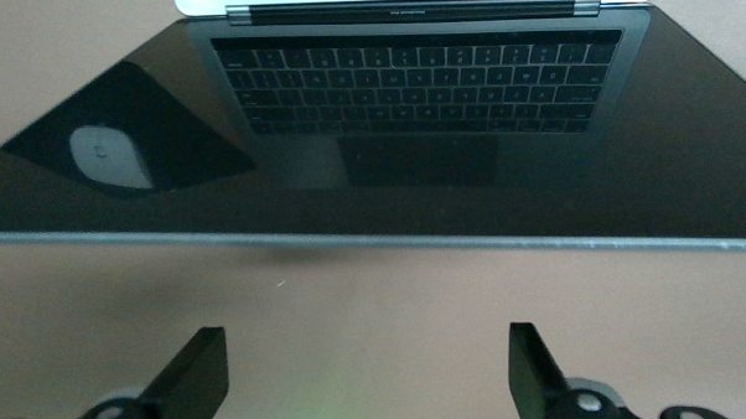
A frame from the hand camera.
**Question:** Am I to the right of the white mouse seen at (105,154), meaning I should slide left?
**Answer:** Yes.

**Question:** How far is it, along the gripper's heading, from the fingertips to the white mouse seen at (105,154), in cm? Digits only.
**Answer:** 1.4

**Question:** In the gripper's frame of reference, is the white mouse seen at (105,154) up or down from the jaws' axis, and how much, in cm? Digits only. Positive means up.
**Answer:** 6.1

